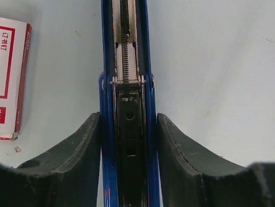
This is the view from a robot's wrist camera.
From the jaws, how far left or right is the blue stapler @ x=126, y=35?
2 millimetres left
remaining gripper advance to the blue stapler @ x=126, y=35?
24 millimetres
